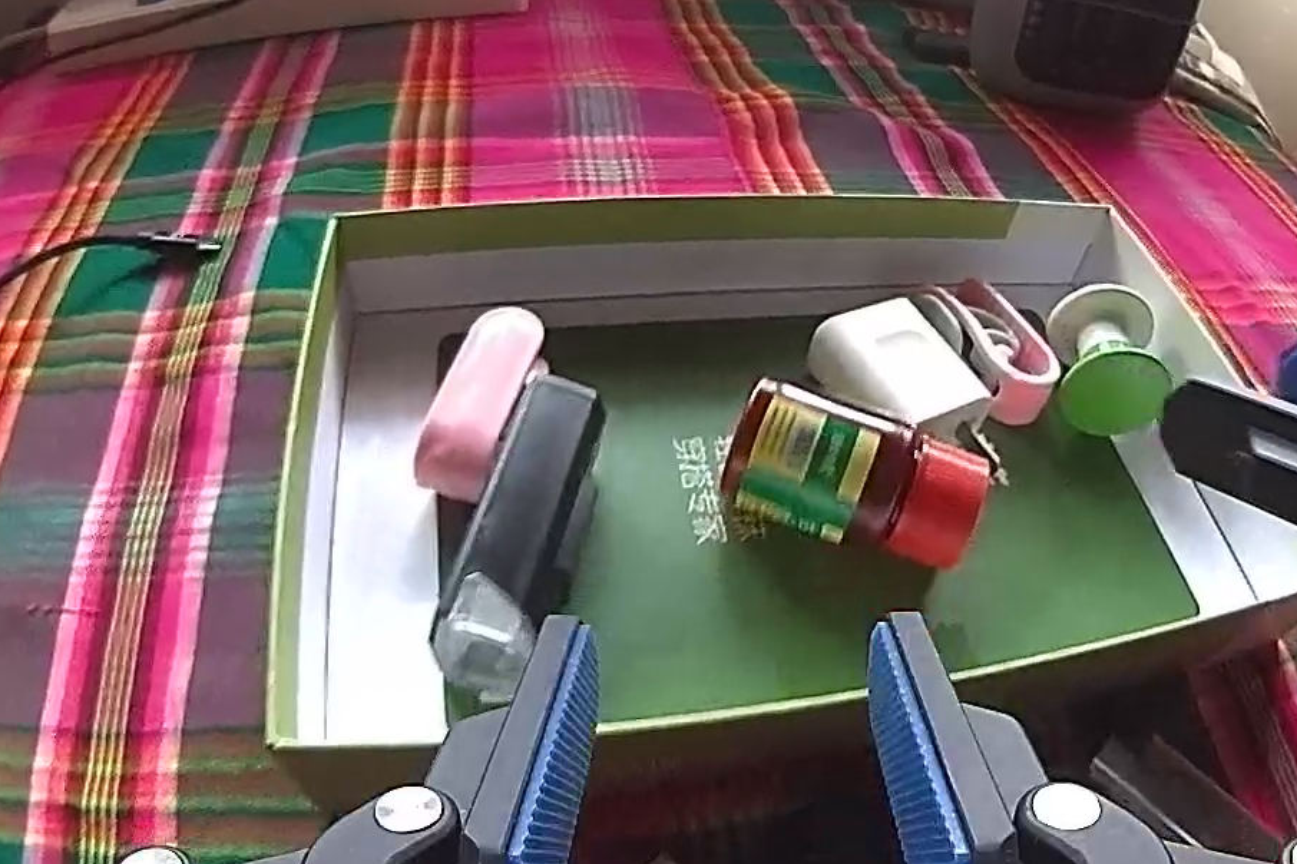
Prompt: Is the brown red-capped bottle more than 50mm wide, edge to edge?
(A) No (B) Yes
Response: (A) No

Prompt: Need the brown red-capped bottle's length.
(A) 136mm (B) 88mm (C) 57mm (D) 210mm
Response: (C) 57mm

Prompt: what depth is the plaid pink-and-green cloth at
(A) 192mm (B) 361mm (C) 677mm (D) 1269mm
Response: (A) 192mm

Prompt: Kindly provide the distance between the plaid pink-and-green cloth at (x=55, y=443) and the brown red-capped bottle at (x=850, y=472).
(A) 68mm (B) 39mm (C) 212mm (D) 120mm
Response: (C) 212mm

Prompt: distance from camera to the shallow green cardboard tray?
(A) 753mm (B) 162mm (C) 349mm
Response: (B) 162mm

